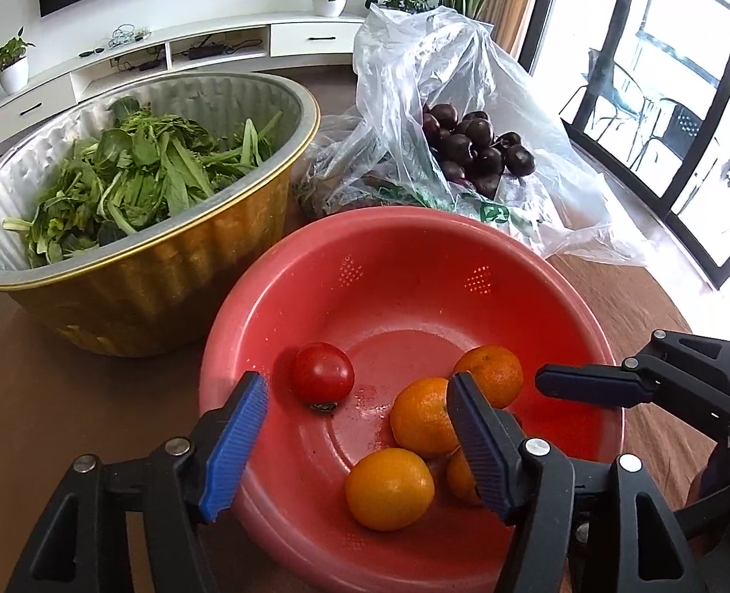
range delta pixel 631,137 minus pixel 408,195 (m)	1.351
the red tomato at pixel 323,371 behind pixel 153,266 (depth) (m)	0.041
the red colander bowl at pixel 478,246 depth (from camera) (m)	0.190
